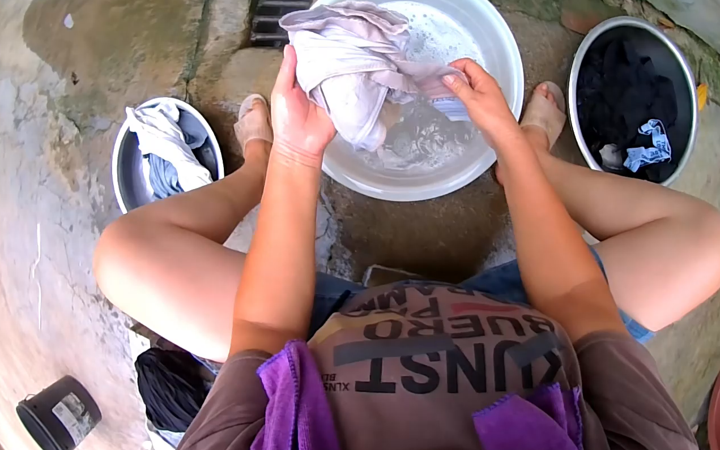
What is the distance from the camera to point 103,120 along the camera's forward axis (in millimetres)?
825

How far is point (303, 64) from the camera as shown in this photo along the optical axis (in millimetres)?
338

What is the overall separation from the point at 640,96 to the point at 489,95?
42.7cm

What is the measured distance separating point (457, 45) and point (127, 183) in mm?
858

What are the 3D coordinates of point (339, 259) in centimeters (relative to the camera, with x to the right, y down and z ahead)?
(-4.7, 7.9, 79.4)

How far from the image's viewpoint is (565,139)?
2.144ft

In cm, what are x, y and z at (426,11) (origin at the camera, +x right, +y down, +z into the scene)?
(11.9, -39.0, 55.0)

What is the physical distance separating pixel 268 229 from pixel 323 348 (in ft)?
0.518

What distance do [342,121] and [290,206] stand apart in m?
0.108

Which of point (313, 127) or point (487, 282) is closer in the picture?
point (313, 127)

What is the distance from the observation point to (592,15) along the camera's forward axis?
1.817 ft

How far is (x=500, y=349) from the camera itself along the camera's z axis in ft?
0.796

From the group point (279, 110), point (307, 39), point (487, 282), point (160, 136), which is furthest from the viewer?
point (160, 136)

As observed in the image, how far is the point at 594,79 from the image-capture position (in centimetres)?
55.1

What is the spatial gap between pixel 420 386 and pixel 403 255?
54.9 centimetres

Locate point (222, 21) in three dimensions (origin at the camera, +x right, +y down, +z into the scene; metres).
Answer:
(-0.376, -0.524, 0.762)

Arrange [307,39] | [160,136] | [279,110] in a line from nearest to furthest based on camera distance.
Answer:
[307,39] → [279,110] → [160,136]

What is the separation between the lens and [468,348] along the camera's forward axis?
25.0 centimetres

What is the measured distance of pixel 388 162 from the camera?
627 millimetres

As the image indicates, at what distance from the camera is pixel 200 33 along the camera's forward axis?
770mm

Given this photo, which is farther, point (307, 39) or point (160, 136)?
point (160, 136)

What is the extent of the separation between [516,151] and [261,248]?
31.6 cm
